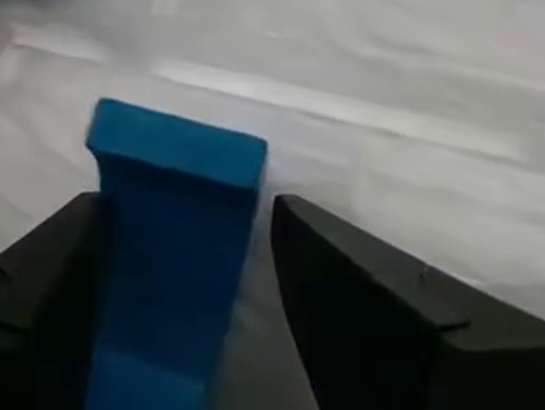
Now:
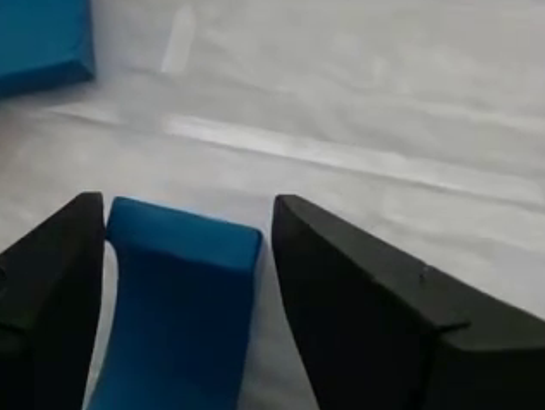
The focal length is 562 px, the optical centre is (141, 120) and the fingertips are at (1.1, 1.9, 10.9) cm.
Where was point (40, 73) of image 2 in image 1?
out of view
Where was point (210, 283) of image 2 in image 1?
[204, 201]
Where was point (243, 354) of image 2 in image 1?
[236, 278]
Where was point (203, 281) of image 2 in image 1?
[193, 197]
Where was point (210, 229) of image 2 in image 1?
[206, 138]
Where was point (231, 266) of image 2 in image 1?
[229, 180]
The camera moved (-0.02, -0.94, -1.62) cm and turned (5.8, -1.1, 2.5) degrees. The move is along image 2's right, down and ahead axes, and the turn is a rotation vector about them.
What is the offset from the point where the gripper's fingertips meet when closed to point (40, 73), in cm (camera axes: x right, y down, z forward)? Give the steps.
Match in image 1: out of view, so can't triangulate
Estimated depth ≈ 14.9 cm
Right of the camera = (x − centre x) × depth / focal length = (40 − 141) × 14.9 / 562 = -2.7 cm
Down from the camera = (y − centre y) × depth / focal length = (73 − 120) × 14.9 / 562 = -1.2 cm
From the fingertips = (right, down, depth) − fingertips = (-2.7, -1.2, 14.9) − (1.1, 1.9, 10.9) = (-3.8, -3.1, 4.0) cm
Is that point where the fingertips would close? no
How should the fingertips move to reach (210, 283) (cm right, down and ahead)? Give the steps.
Match in image 1: (204, 201)
Lens distortion: small
Without the rotation = (204, 201) rotated by (-5.8, 1.1, -2.5) degrees = (221, 257)
Disparity in y = 257 − 283 = -26 px
Pixels from centre = 257 − 120 = 137 px
Depth = (focal length × move down − pixels from centre × move ahead) / disparity = (562 × (-0.94) − 137 × (-1.62)) / (-26) = (-528.28 − (-221.94)) / (-26) = -306.34 / (-26) = 11.8 cm
Right of the camera = (x − centre x) × depth / focal length = (210 − 141) × 11.8 / 562 = 1.4 cm
Down from the camera = (y − centre y) × depth / focal length = (283 − 120) × 11.8 / 562 = 3.4 cm
From the fingertips = (right, down, depth) − fingertips = (1.4, 3.4, 11.8) − (1.1, 1.9, 10.9) = (0.3, 1.5, 0.9) cm
Is that point where the fingertips would close? maybe
